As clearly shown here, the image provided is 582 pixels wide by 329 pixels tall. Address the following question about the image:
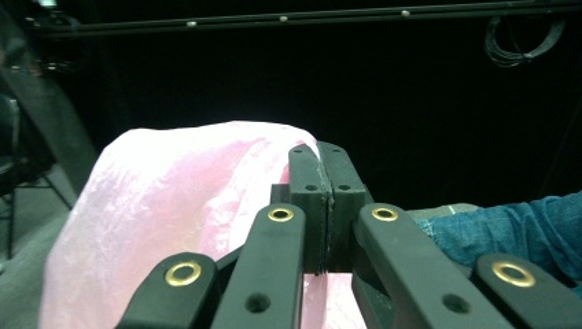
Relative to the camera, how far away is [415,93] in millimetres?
1175

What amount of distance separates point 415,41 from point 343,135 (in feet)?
1.459

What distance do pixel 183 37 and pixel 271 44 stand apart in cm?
35.3

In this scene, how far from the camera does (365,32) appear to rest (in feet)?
3.561

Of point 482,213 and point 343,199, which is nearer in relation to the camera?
point 343,199

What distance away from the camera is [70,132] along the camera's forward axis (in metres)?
1.352

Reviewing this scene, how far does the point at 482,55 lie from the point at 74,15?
5.220 feet

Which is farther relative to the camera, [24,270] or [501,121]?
[24,270]

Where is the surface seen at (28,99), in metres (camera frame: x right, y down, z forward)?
(-1.114, -0.277, 1.251)

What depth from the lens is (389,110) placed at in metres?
1.219

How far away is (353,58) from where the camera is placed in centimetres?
113.4

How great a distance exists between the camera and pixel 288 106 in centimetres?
125.5

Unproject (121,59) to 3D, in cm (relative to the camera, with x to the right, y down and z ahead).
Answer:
(-72.0, -44.7, 125.5)

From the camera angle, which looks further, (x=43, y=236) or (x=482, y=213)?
(x=43, y=236)

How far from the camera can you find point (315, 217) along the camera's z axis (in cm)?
8.5

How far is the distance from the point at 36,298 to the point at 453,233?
5.504ft

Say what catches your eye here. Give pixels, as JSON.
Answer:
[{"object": "pink bag", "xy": [157, 211]}]

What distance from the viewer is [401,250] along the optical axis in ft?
0.204
